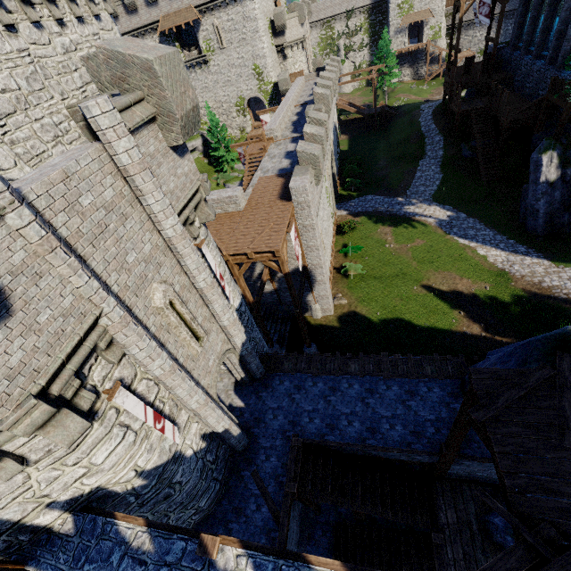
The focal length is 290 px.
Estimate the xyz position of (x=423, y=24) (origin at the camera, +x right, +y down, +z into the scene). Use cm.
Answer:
(2658, -5033, 5506)

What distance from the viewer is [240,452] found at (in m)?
11.0

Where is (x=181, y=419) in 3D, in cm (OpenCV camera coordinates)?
(-299, 387, 823)

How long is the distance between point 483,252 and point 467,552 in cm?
2038

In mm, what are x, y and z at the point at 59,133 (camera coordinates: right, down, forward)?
(-7334, -4933, 9258)

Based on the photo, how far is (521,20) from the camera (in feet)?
103

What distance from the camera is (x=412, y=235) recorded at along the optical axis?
87.7 ft

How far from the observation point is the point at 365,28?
58875mm

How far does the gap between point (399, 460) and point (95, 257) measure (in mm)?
12124

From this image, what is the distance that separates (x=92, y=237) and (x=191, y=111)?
431 cm

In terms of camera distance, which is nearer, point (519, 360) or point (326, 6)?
point (519, 360)

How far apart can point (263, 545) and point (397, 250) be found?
24.5m

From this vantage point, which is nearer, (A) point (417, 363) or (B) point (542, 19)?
(A) point (417, 363)

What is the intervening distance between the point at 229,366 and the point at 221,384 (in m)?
2.04

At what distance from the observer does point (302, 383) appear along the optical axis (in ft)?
40.9

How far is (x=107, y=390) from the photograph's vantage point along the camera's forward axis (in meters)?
5.90

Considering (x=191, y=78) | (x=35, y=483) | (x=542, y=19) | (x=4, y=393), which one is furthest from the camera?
(x=191, y=78)

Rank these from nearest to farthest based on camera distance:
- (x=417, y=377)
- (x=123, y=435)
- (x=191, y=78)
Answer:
(x=123, y=435)
(x=417, y=377)
(x=191, y=78)

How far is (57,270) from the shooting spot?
468 cm

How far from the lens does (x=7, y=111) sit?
26.0 ft

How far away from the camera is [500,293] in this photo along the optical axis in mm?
19984

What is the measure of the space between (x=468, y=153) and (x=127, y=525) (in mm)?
39736

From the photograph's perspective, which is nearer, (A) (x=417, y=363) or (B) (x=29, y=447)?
(B) (x=29, y=447)
